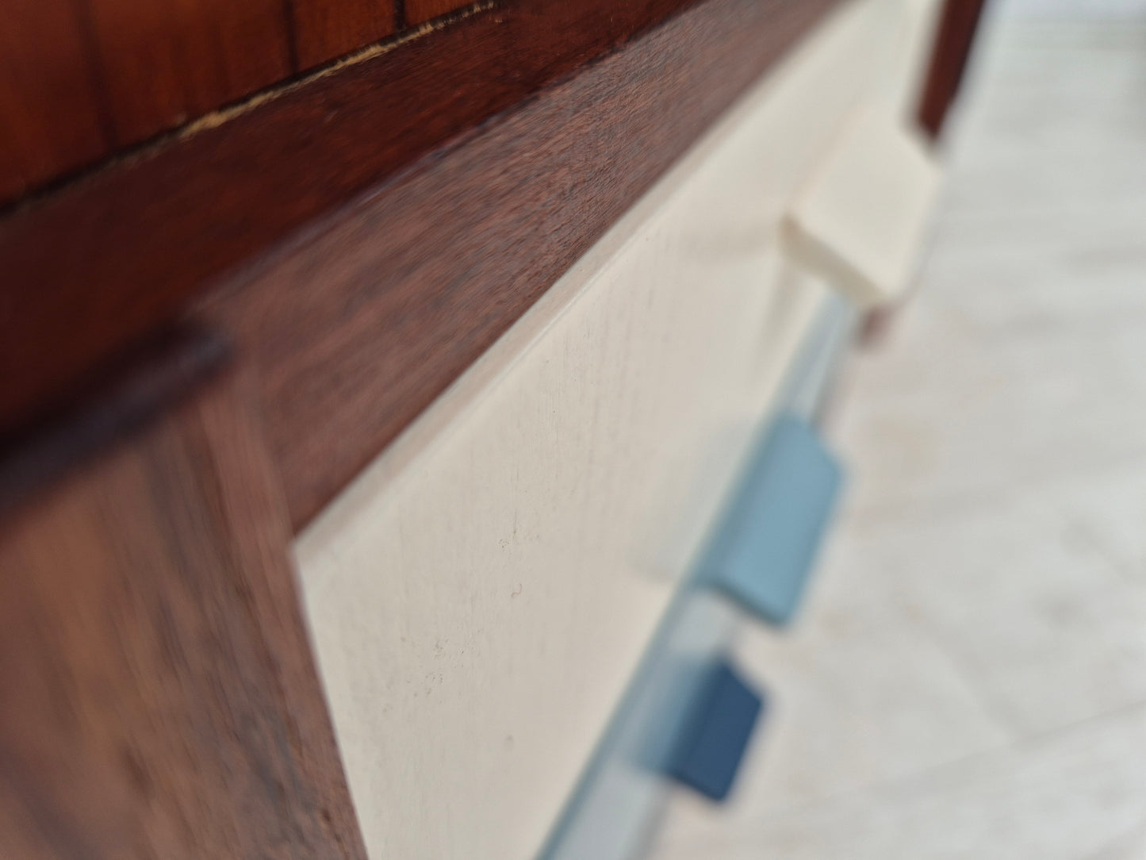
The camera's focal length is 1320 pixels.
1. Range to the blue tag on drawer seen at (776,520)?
21.9 cm
